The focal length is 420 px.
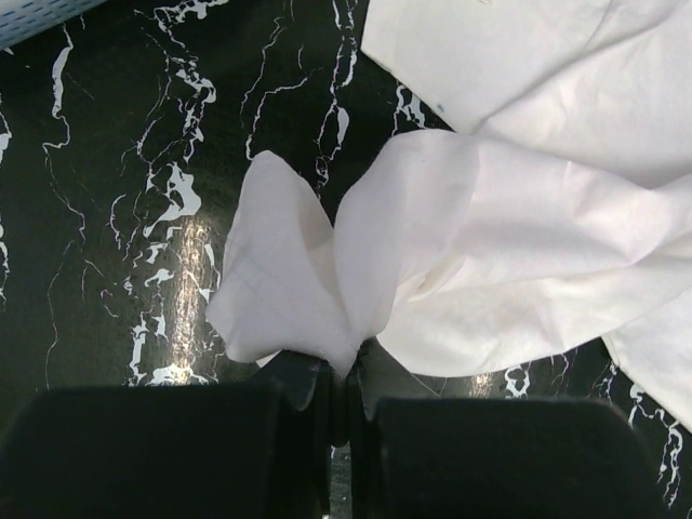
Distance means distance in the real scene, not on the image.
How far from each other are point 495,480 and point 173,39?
34.3 centimetres

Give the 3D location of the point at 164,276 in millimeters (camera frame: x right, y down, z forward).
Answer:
(-138, 10, 316)

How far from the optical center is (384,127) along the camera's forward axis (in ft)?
1.06

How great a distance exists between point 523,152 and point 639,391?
265 millimetres

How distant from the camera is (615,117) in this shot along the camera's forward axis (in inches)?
13.75

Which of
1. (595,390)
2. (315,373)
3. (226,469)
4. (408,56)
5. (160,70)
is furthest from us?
(595,390)

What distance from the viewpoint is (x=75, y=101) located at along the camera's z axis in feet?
0.95

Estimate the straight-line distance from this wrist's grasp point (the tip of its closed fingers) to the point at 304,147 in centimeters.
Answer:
20.2

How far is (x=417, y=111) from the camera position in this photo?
0.33 meters

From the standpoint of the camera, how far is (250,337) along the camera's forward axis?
0.12 metres

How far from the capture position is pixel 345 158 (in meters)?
0.32

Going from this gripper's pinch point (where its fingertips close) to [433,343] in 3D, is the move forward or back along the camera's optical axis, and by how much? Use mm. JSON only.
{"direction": "forward", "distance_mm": 168}

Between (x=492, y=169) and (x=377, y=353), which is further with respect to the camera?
(x=492, y=169)

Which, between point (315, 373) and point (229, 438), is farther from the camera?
point (315, 373)

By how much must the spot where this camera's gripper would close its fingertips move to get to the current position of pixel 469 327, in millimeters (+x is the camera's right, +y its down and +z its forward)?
(95, 29, 173)

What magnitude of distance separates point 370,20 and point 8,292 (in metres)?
0.33

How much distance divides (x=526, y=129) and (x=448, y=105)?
0.214 ft

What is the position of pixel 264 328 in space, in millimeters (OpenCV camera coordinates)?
(-24, 18, 121)

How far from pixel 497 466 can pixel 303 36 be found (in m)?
0.33

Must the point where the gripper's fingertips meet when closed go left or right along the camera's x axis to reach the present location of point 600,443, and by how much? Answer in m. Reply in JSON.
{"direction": "right", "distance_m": 0.021}

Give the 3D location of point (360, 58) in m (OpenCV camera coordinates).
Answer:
(0.010, -0.153, 0.314)

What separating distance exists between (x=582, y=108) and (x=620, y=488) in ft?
1.26

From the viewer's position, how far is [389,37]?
315 mm

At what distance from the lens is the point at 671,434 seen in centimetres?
40.7

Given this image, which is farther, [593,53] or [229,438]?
[593,53]

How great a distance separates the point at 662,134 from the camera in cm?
35.8

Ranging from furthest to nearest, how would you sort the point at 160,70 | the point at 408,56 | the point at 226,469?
the point at 408,56
the point at 160,70
the point at 226,469
